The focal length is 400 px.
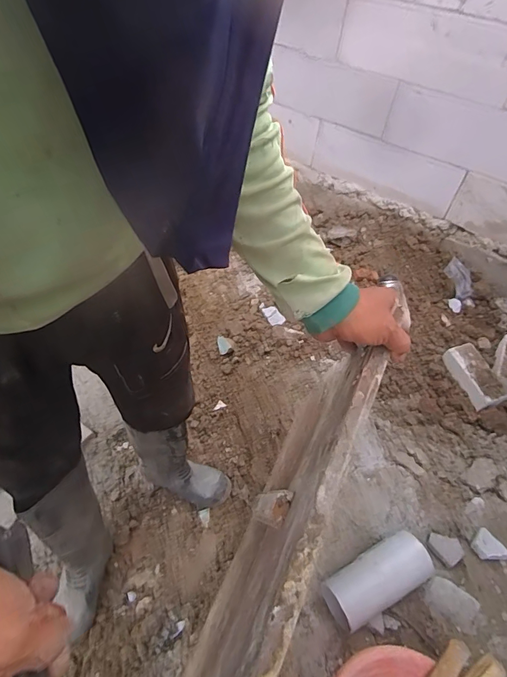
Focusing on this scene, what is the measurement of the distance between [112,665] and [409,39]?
1831 mm

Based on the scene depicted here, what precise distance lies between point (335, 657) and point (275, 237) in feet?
2.431

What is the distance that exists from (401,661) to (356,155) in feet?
5.119

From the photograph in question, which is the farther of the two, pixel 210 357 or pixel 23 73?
pixel 210 357

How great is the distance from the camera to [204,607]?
0.821m

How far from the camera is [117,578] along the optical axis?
945mm

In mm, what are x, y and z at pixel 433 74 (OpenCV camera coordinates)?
(586, -856, 1305)

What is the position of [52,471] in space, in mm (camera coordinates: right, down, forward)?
(-363, 240, 725)

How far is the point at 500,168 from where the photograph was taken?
1360 mm

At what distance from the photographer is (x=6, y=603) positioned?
0.835ft

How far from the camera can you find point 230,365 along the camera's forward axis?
4.203 feet

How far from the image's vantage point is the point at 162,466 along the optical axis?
1001mm

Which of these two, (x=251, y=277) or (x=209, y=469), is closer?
(x=209, y=469)

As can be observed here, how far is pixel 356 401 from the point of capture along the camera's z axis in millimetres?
408

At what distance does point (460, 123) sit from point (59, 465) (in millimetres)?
1538

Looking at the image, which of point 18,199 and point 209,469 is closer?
point 18,199

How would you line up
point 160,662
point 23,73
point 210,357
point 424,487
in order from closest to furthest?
point 23,73
point 160,662
point 424,487
point 210,357

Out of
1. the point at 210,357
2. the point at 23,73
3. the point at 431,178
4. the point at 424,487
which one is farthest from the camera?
the point at 431,178

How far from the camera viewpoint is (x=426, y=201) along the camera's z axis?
60.94 inches

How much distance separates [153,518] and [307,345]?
2.088 feet

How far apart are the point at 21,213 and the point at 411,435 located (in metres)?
1.008

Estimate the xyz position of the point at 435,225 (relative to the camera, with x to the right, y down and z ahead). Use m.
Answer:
(0.709, -0.442, 1.569)

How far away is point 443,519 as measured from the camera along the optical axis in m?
0.891
